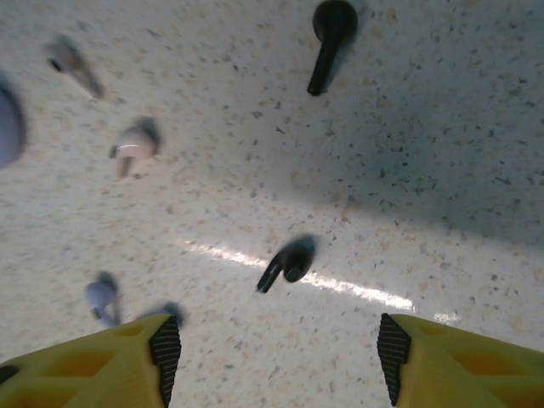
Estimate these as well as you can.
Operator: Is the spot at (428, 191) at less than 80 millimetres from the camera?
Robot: No
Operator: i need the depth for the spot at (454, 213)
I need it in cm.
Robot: 12.6 centimetres
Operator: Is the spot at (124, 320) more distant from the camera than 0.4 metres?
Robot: No
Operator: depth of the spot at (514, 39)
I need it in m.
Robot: 0.109 metres
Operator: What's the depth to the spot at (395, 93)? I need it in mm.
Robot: 123 millimetres
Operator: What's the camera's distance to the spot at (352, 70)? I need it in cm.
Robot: 12.6 centimetres
